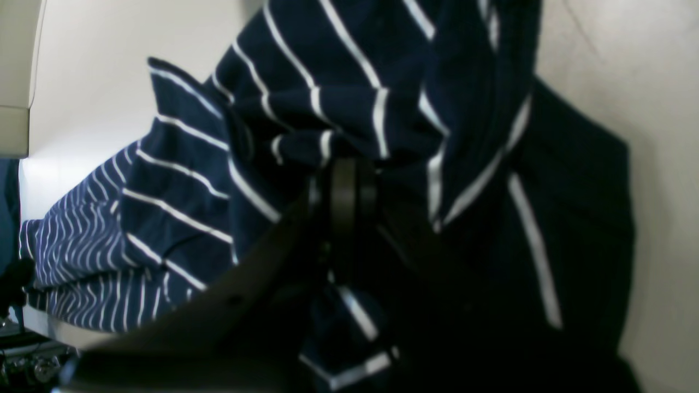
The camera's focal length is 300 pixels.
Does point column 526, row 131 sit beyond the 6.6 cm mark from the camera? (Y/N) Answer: Y
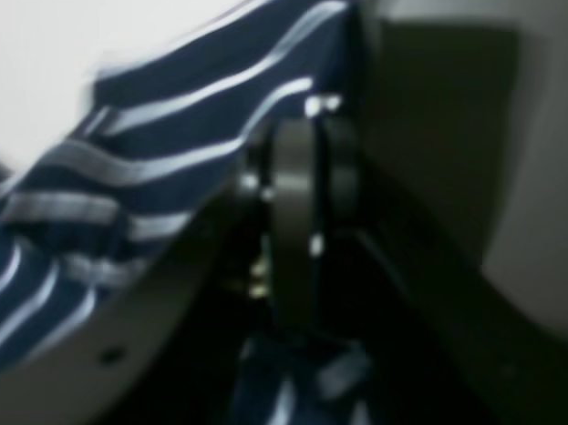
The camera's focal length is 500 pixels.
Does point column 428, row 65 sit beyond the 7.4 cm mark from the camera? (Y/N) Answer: Y
